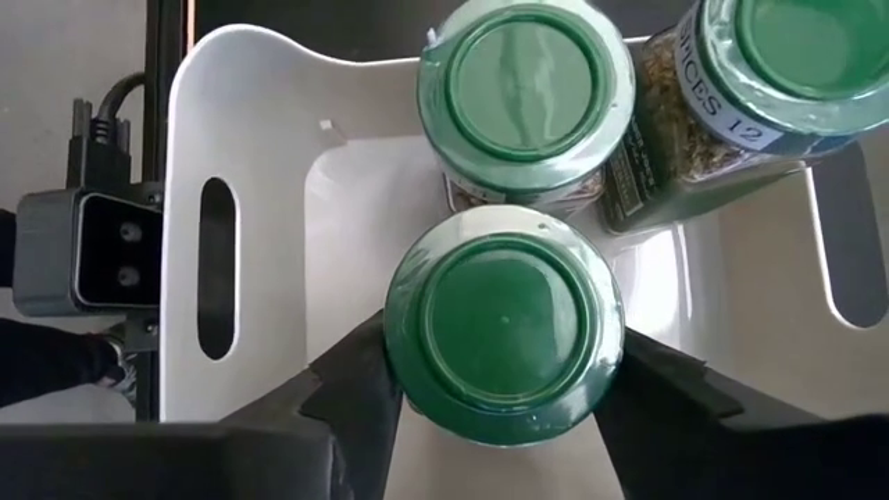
Looking at the picture, would you say the green-lidded jar is left or right of the white tray at (257, 165)?
=> Right
Please state whether the white tray at (257, 165) is down or up from the green-lidded jar in the image frame.
=> Up
With a forward move of 0.1 meters, do the fingertips end up beyond where they'd be level with the white tray at (257, 165)?
=> Yes
With the camera as the reference point, is the green-lidded jar closer or farther than the white tray at (257, 165)?
=> Closer
